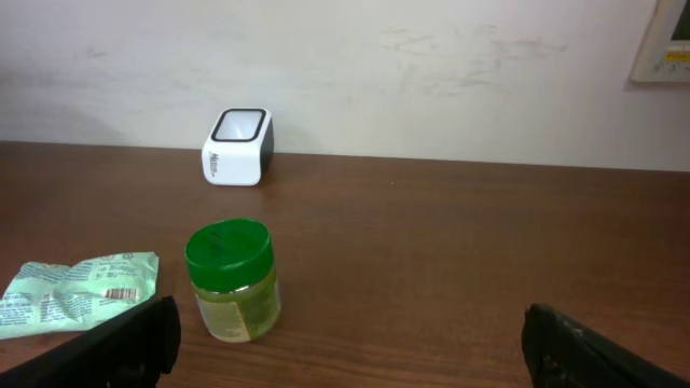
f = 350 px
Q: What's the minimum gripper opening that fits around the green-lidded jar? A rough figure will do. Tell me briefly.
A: Around 6 cm, I'd say.
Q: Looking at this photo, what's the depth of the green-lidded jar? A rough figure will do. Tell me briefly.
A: Close to 26 cm.
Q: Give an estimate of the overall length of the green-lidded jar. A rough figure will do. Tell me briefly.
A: It's about 10 cm long.
